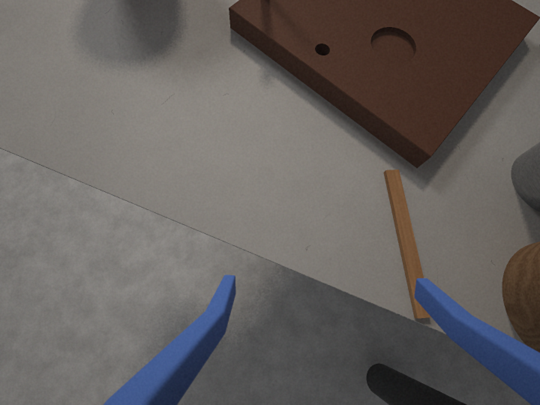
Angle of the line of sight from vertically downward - 19°
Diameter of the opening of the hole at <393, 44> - 3.4 cm
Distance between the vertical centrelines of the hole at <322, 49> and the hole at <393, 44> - 5.4 cm
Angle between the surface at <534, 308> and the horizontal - 87°
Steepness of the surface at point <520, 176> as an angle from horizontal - 84°
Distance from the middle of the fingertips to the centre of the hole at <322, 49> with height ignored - 16.6 cm
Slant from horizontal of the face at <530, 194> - 84°
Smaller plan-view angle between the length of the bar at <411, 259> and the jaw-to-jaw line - 85°
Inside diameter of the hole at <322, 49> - 1.1 cm
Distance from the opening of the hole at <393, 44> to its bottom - 0.4 cm
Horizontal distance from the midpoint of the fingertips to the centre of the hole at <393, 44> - 18.5 cm
